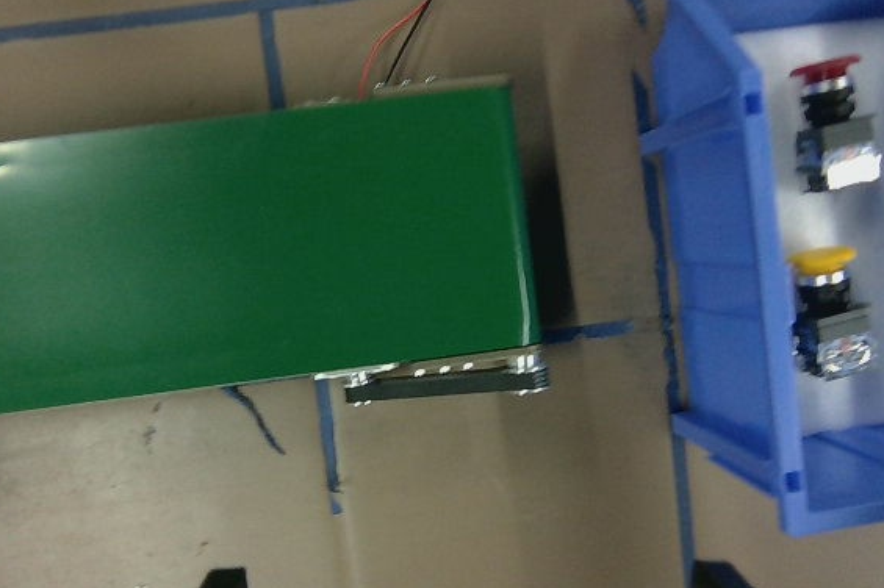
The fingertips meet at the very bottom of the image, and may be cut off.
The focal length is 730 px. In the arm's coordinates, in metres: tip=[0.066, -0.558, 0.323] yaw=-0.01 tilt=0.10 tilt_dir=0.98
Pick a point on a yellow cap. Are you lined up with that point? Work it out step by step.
Yellow cap: pixel (812, 263)
Where the gripper would land: (409, 401)
Offset right in the image ≈ 0.245 m
Offset up in the image ≈ 0.076 m
Image right, in the arm's axes = (cos(yaw), sin(yaw)) = (cos(-0.01), sin(-0.01)) = (1.000, -0.010)
Image up, in the arm's axes = (-sin(yaw), cos(yaw)) = (0.010, 1.000)
Move = offset right × image right + offset up × image up = 0.245 × (1.000, -0.010) + 0.076 × (0.010, 1.000) = (0.246, 0.074) m
New position = tip + move = (0.066, -0.558) + (0.246, 0.074) = (0.312, -0.484) m
Distance to move = √(0.246² + 0.074²) = 0.257 m
Lined up (within 0.02 m)? 0.257 ≥ 0.02, so no
